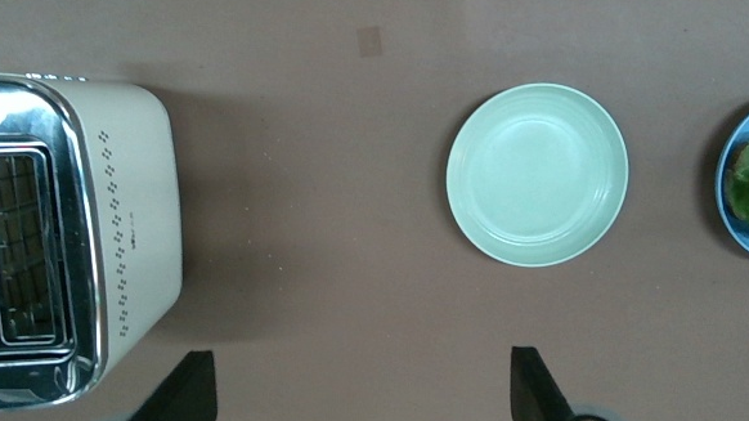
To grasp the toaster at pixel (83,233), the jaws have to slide left.
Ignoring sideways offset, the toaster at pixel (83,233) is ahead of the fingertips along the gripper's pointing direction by 0.192 meters.
